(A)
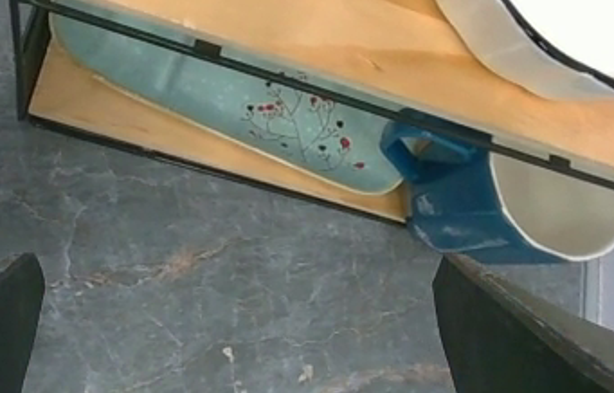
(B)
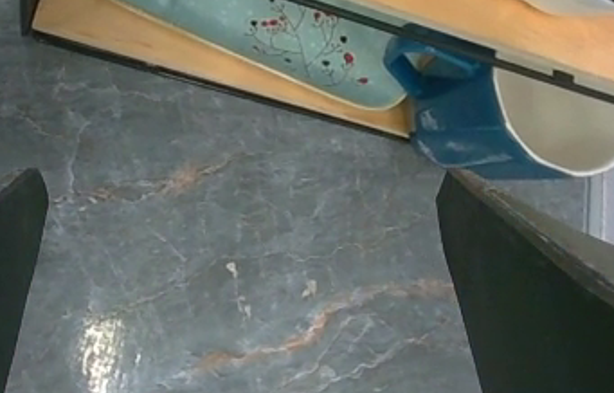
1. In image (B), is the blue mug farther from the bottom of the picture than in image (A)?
yes
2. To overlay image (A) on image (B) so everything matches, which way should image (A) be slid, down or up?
up
